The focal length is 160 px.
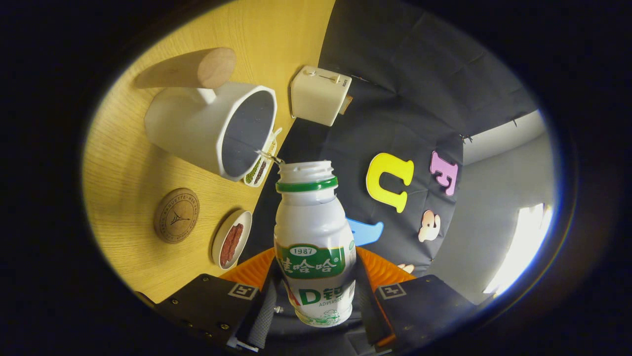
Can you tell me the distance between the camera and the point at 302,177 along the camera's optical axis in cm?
8.9

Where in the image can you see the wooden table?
[123, 168]

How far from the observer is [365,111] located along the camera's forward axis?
0.749m

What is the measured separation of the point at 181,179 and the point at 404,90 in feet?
3.582

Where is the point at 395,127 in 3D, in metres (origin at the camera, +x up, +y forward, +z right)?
(0.357, 0.767, 0.418)

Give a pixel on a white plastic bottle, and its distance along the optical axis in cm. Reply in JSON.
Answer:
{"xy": [313, 237], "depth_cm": 8.6}

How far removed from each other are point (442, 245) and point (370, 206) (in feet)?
2.295

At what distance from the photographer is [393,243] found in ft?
2.434

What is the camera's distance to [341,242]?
9.2 centimetres

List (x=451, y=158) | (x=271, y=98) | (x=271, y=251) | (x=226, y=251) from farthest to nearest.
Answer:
(x=451, y=158), (x=226, y=251), (x=271, y=251), (x=271, y=98)

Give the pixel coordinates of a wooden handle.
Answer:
(190, 69)

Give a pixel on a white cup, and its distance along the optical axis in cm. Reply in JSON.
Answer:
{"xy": [212, 129], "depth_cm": 5.9}

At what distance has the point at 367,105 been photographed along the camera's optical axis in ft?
2.464

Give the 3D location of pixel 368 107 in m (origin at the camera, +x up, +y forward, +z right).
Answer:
(0.472, 0.752, 0.264)

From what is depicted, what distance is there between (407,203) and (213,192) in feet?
2.743

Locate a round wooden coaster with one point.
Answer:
[177,215]

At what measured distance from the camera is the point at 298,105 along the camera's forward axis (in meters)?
0.437

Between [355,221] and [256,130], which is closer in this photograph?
[256,130]

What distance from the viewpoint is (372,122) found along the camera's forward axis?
75.1cm

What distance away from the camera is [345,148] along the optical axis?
73.0 centimetres

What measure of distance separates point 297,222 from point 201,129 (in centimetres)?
7.7

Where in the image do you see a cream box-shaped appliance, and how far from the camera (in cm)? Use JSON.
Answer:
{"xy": [320, 95], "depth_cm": 36.7}

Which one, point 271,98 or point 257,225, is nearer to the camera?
point 271,98
